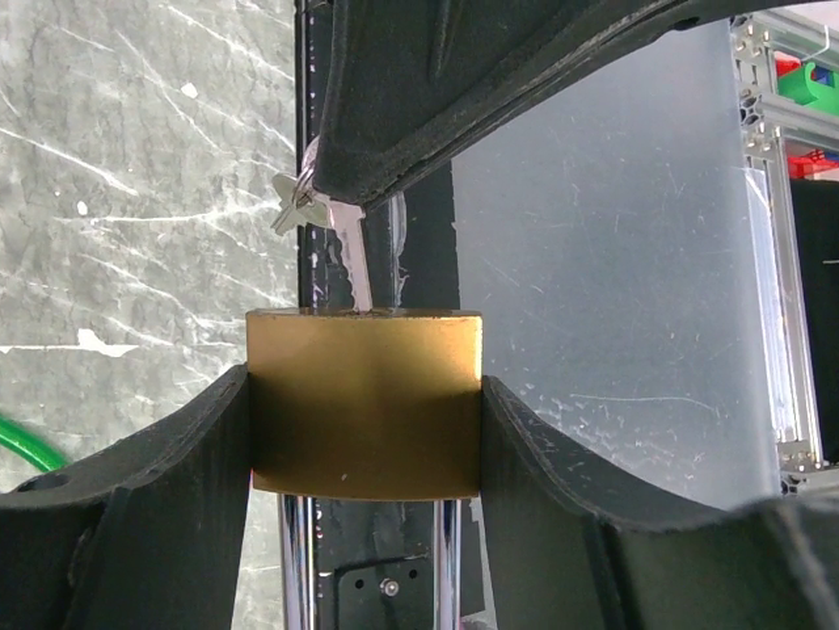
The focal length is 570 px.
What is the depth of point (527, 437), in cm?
9.9
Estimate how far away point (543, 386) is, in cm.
47.0
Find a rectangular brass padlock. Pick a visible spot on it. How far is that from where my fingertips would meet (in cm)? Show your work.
Where the fingertips would meet: pixel (375, 385), depth ~ 14.9 cm
Rectangular brass padlock: pixel (363, 377), depth ~ 13.1 cm
Ahead = object depth - fingertip depth = 13.1 - 14.9 = -1.8 cm
Right of the fingertips ~ -0.2 cm
Down from the fingertips ~ -0.4 cm
Total distance = sqrt(ahead**2 + right**2 + down**2) = sqrt((-1.8)**2 + (-0.2)**2 + (-0.4)**2) = 1.9 cm
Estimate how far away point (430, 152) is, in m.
0.121
